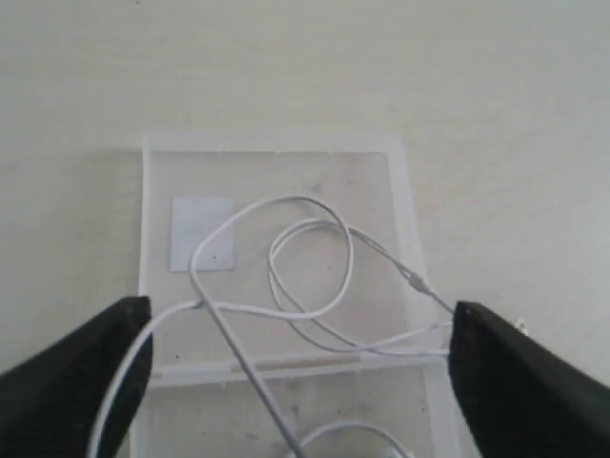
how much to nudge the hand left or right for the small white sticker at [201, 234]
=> 0.044 m to the left.
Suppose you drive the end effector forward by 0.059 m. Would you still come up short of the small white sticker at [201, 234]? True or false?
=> True.
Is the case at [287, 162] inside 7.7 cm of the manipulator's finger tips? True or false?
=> False.
